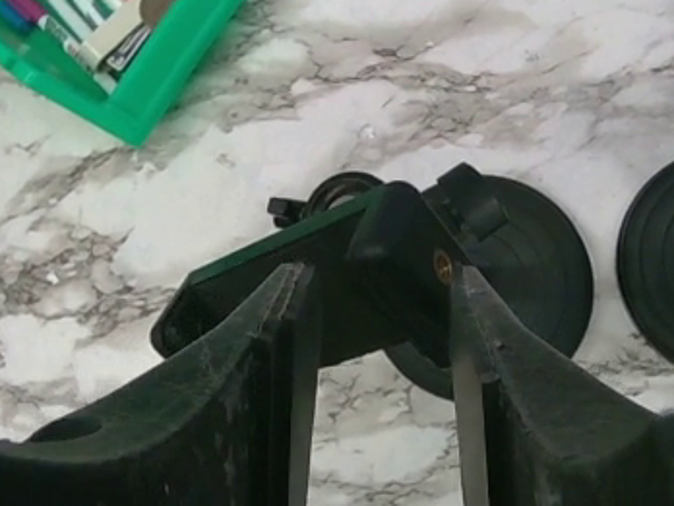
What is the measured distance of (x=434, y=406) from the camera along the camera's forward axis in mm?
381

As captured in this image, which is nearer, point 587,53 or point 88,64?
point 587,53

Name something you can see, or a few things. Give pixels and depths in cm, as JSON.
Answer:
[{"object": "phone", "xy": [248, 268], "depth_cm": 17.2}]

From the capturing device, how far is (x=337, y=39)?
1.412 feet

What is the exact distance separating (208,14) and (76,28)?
0.11 metres

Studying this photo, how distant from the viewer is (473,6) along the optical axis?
1.328 feet

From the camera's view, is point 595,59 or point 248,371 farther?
point 595,59

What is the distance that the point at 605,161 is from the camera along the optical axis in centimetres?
36.9

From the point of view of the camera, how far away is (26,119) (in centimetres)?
49.7

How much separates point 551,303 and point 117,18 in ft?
0.95

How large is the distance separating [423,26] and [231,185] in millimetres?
141

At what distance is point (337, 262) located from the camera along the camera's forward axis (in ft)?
0.55

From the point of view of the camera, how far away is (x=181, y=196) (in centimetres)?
44.9

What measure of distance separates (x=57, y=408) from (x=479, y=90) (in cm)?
29.7

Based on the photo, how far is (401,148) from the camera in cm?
40.7

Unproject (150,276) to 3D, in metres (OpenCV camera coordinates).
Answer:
(-0.106, 0.012, 0.448)

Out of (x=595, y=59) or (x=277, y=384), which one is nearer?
(x=277, y=384)

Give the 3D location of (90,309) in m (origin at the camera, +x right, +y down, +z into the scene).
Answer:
(-0.142, 0.031, 0.458)
